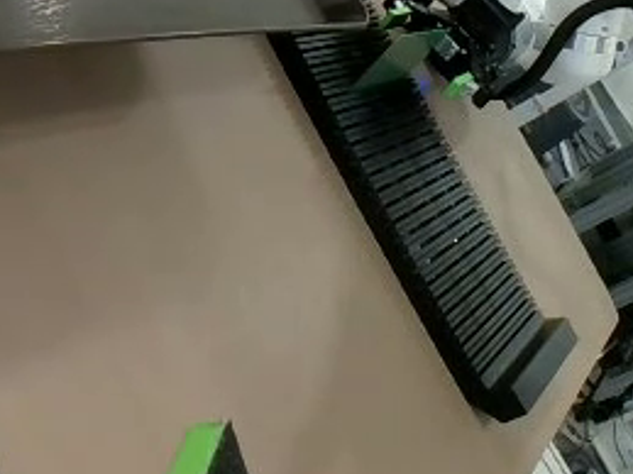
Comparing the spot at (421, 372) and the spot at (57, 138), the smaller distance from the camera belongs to the spot at (57, 138).
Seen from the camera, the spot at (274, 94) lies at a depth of 30 in.
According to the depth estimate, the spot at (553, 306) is 39 in from the camera.
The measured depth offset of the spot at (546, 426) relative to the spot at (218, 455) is 29 in.
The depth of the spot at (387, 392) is 28 in.
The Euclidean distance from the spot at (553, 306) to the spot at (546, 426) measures 7 in.
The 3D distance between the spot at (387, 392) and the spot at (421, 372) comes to 2 in.
